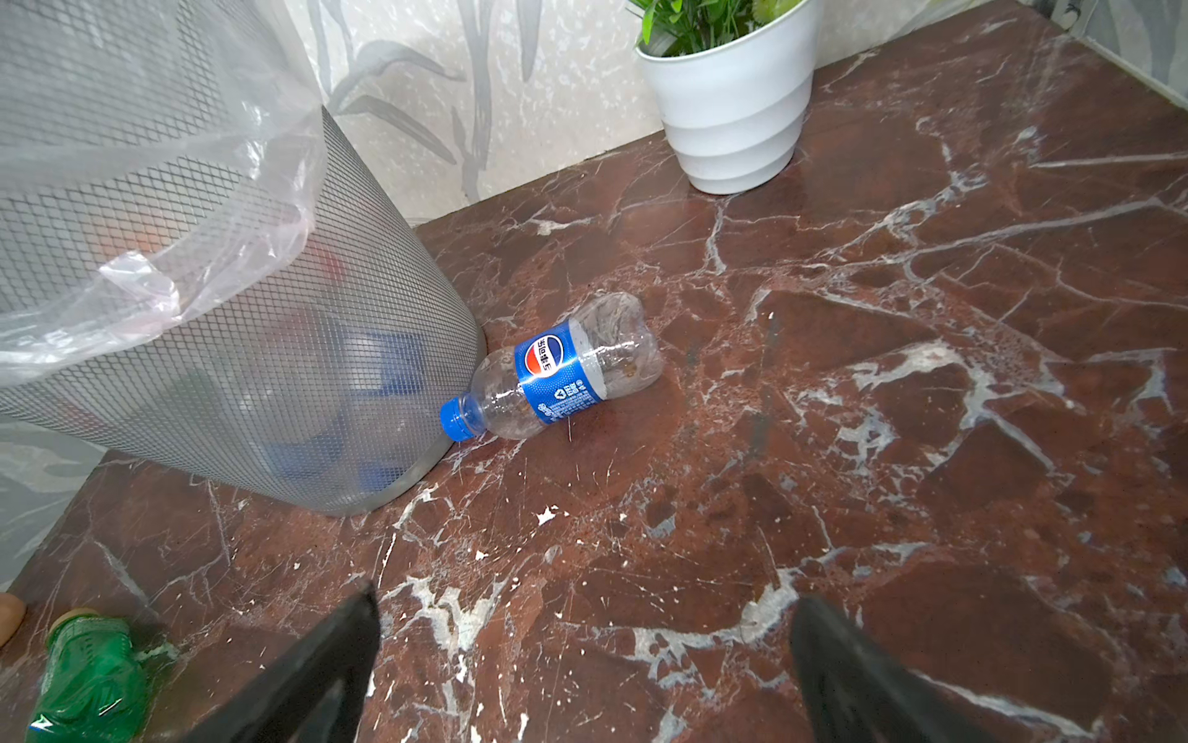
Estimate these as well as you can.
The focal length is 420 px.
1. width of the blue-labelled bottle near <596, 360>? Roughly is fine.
Approximately 5 cm.
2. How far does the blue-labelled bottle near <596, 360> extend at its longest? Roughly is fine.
Approximately 16 cm.
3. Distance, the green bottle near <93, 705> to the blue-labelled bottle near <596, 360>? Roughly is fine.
Approximately 42 cm.
